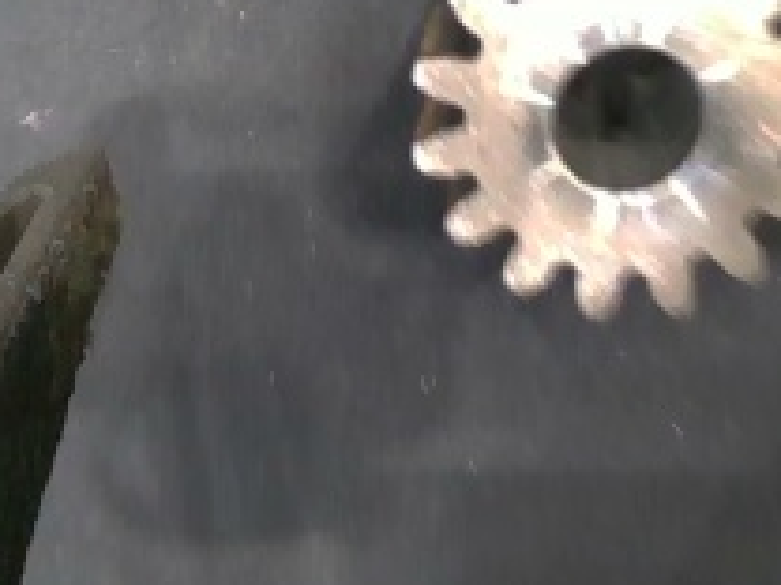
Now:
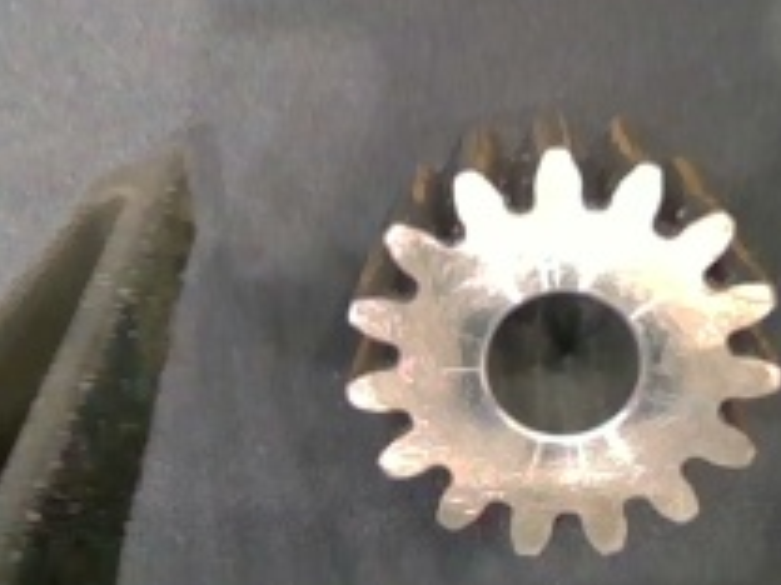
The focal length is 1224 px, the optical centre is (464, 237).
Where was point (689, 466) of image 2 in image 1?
[756, 224]
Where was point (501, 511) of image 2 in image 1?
[566, 272]
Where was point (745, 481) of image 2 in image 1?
out of view
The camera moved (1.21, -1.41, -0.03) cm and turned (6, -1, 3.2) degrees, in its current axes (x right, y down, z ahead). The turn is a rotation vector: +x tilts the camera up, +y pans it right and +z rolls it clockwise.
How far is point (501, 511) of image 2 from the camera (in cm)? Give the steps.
Match in image 1: (566, 272)
Lens distortion: small
Without the rotation = (566, 272) rotated by (-6, 1, -3.2) degrees = (594, 395)
Shift in y = 395 - 511 = -116 px
Pixels from centre = 395 - 237 = 158 px
Depth = (focal length * move down - pixels from centre * move ahead) / shift = (1224 * (-1.41) - 158 * (-0.03)) / (-116) = (-1725.84 - (-4.74)) / (-116) = -1721.1 / (-116) = 14.8 cm
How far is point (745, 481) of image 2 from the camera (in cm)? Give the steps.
Match in image 1: out of view, so can't triangulate
Depth by eye ~ 14.7 cm
